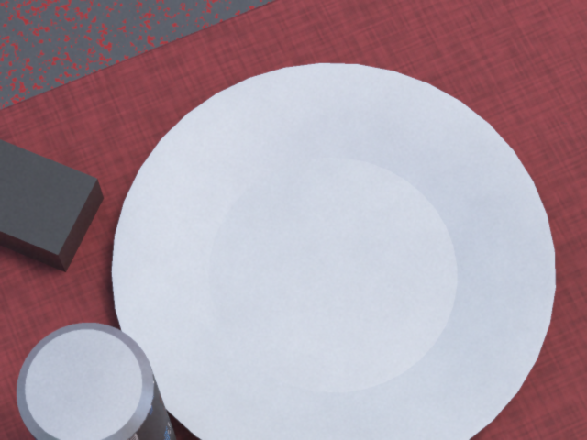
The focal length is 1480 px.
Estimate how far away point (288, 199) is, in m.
0.73
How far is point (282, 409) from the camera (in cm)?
69.0
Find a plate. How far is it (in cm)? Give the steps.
Location: (335, 261)
Edges: (114, 251), (554, 251)
Apparent size = 554 - 114 = 440 px
Actual size: about 21.1 cm
Depth = focal length * actual size / apparent size = 1480 * 21.1 / 440 = 71.0 cm
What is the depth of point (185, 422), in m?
0.68
